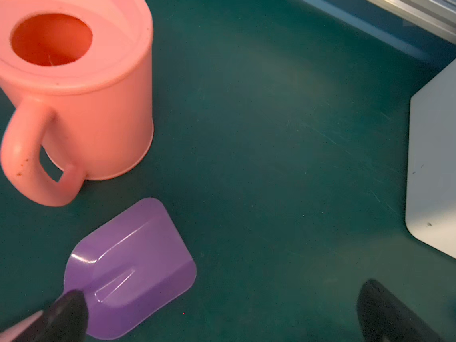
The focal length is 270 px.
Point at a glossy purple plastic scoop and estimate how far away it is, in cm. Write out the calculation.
Location: (130, 270)
Edges: (98, 228), (154, 312)
Span in the image = sqrt((154 - 98)^2 + (312 - 228)^2) = 101 px
Actual span: about 6.8 cm
Distance from the camera = focal length * actual span / span in the image = 270 * 6.8 / 101 = 18.2 cm
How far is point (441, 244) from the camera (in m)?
0.248
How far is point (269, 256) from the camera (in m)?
0.233
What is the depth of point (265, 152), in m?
0.278
